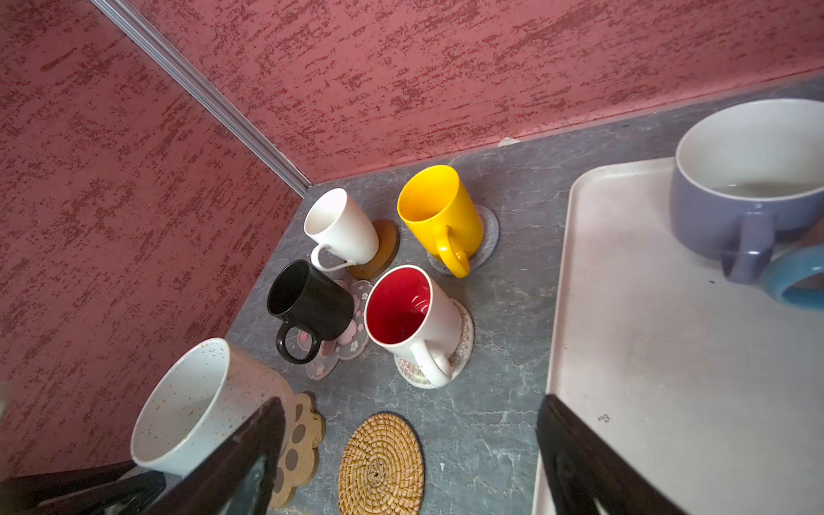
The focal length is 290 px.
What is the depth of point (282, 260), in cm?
65.1
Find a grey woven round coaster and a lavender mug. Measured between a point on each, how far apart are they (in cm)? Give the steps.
Grey woven round coaster: at (482, 254), depth: about 37.4 cm
Lavender mug: at (748, 176), depth: about 25.1 cm
Offset in the image plane: about 21.1 cm
Depth offset = 37.4 - 25.1 = 12.3 cm
Straight-line distance = sqrt(offset in the image plane^2 + depth offset^2) = sqrt(21.1^2 + 12.3^2) = 24.4 cm
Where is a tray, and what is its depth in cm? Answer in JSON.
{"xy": [688, 365], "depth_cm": 22.4}
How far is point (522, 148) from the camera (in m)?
0.442
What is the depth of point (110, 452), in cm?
52.0
